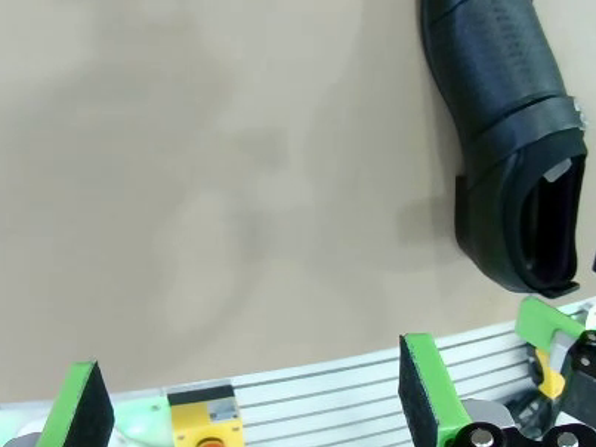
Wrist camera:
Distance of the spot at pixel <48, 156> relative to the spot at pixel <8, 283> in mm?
95mm or so.
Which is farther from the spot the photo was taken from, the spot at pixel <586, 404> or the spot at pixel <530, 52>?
That would be the spot at pixel <530, 52>.
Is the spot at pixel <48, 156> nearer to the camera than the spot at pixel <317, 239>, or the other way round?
The spot at pixel <48, 156>.
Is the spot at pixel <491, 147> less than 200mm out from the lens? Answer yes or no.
No
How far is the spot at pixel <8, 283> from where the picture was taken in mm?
324mm from the camera.
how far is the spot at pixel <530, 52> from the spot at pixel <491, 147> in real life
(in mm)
roughly 66mm
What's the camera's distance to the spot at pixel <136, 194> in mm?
That's 330mm.
